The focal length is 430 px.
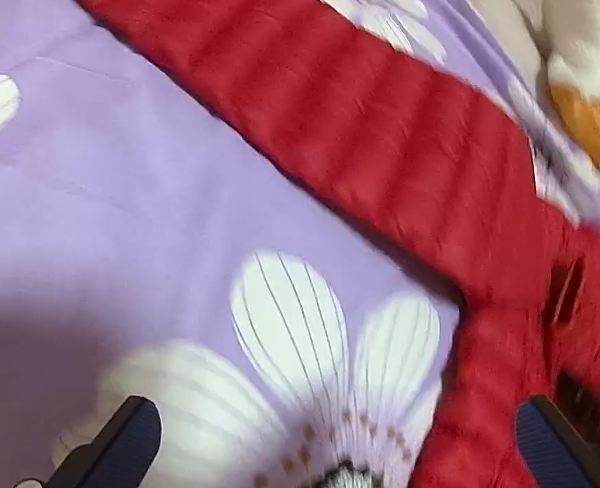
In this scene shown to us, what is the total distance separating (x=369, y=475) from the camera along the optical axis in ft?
0.630

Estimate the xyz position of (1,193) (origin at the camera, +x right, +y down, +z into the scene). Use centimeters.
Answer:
(-12.7, -2.4, 14.6)

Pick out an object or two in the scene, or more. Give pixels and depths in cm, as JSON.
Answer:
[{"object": "sheet", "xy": [79, 186], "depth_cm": 16.9}]

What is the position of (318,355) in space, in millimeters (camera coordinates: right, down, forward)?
(9, 55, 205)

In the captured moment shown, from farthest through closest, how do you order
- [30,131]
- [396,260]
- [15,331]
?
[396,260] → [30,131] → [15,331]

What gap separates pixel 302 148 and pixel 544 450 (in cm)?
19.2

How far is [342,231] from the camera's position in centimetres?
24.8

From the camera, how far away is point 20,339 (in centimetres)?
13.2

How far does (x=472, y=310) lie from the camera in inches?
10.89

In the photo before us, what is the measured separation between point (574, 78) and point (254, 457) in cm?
57.4

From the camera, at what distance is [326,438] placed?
0.617 feet

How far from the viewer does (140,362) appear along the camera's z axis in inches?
6.13

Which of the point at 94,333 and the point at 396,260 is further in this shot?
the point at 396,260

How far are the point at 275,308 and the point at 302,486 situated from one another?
0.280ft

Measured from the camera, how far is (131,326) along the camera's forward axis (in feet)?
0.524

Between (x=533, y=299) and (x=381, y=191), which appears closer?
(x=381, y=191)

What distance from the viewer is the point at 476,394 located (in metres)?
0.232

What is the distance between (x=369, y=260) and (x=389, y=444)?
4.24 inches
